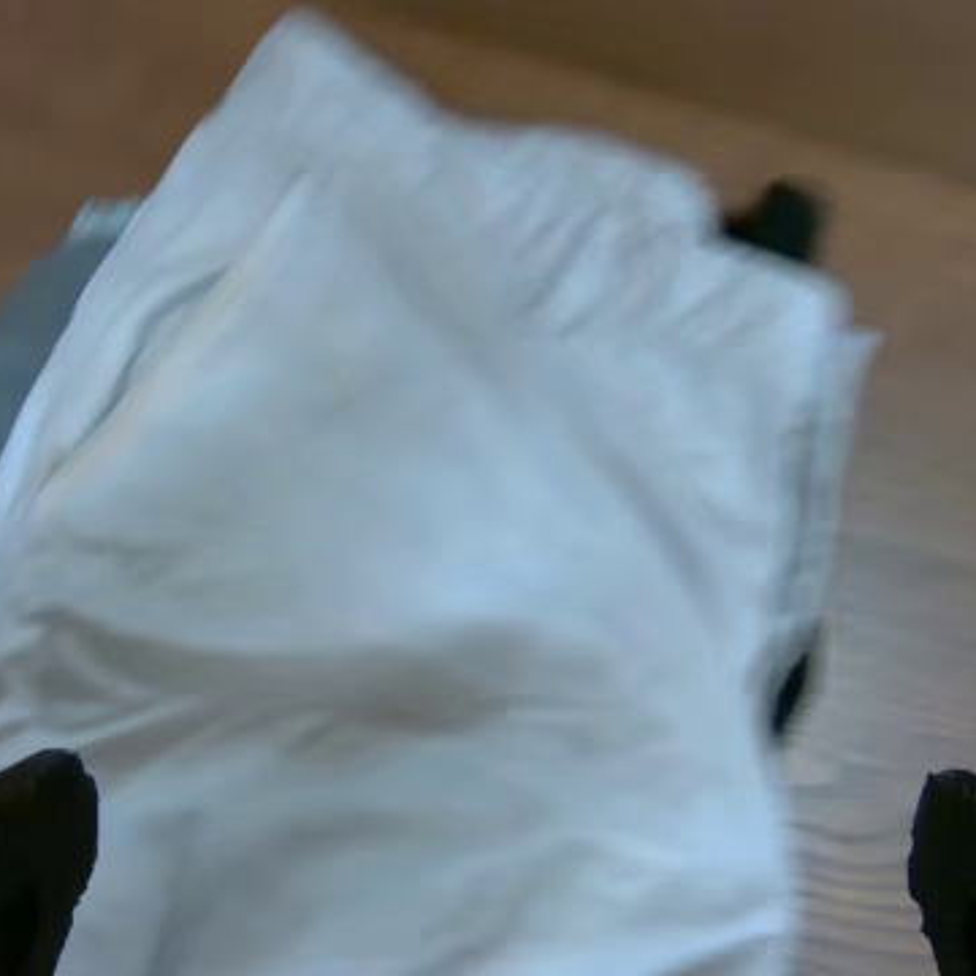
The horizontal offset in the image from the tool tip to the cloth at pixel (389, 565) is 37 mm left.
The gripper's remaining advance to be level with the cloth at pixel (389, 565) is 162 mm.
